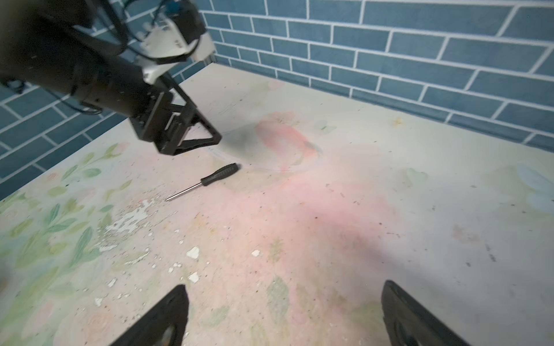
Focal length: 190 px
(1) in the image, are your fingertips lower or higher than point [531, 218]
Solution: lower
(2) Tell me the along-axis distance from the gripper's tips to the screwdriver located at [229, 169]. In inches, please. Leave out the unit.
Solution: 11.5
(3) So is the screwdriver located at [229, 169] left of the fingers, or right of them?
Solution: left
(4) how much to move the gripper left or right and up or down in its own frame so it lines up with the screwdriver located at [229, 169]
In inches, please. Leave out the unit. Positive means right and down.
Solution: -3.8, 2.8
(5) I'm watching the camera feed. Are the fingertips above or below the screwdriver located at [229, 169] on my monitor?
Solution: below
